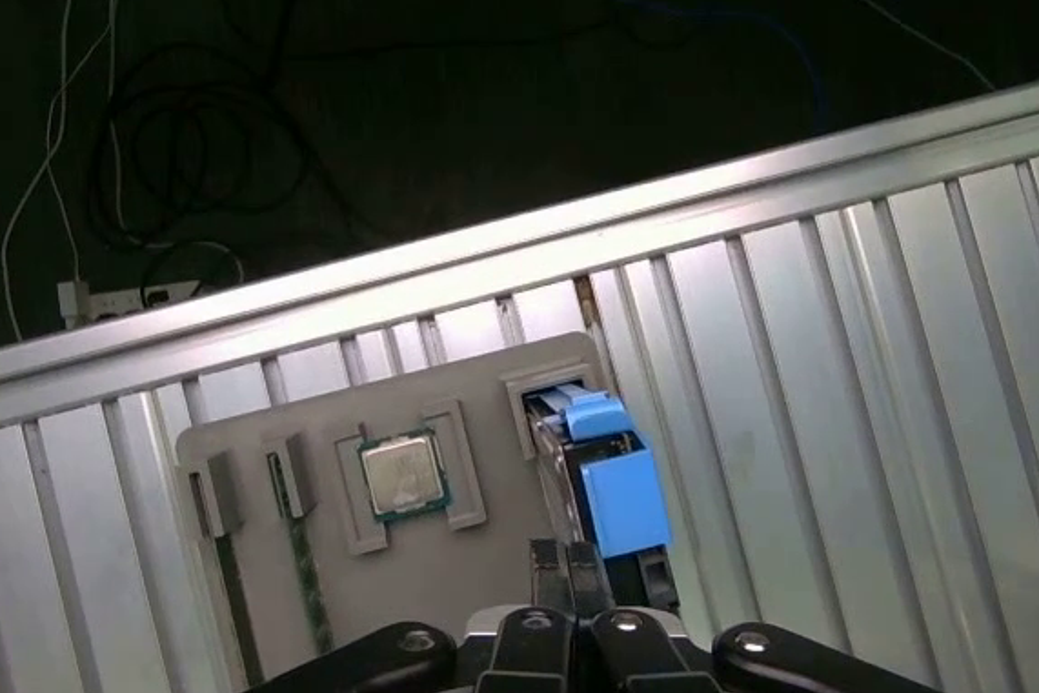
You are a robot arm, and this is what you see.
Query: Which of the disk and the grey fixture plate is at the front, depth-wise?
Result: The disk.
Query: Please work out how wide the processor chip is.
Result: ~3.5 centimeters.
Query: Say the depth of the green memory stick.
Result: ~32.5 centimeters.
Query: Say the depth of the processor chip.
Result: ~33.2 centimeters.
